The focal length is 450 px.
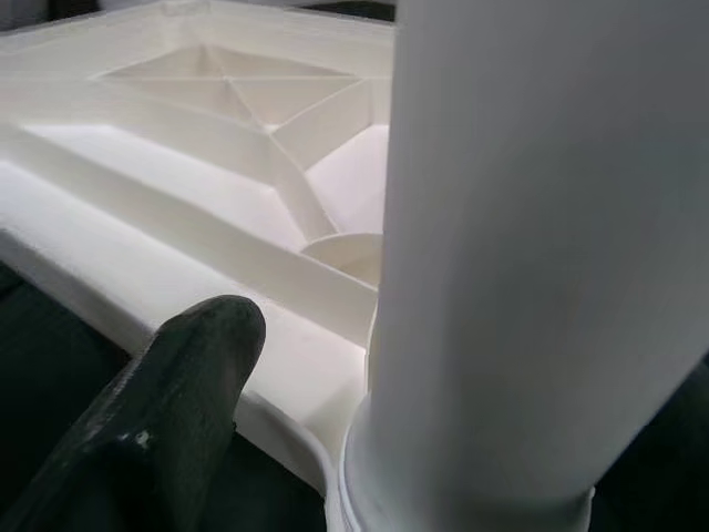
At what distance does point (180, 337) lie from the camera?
0.071 metres

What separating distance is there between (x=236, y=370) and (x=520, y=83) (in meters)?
0.064

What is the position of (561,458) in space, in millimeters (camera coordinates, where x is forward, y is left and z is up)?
(61, -28, -27)

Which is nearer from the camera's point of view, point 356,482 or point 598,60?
point 598,60

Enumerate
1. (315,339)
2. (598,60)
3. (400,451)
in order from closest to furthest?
1. (598,60)
2. (400,451)
3. (315,339)

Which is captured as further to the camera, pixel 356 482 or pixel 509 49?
pixel 356 482

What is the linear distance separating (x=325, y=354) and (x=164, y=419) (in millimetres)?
71

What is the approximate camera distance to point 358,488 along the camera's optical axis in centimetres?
7.2

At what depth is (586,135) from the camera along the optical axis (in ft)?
0.155

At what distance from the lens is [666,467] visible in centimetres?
6.1

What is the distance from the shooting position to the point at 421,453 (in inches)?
2.61

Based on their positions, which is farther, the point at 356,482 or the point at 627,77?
the point at 356,482

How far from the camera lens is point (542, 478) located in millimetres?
62

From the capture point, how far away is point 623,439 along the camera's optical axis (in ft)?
0.215

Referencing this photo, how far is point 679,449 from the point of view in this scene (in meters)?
0.060

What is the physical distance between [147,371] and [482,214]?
51 millimetres

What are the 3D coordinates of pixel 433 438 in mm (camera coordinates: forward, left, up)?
(64, -11, -25)

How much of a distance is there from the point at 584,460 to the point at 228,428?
0.188 feet

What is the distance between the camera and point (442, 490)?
6.7 cm

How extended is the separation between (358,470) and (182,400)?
3.2 centimetres

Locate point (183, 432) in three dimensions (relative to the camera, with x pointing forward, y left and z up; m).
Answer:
(0.061, 0.024, -0.024)

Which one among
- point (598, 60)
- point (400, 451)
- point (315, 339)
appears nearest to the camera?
point (598, 60)
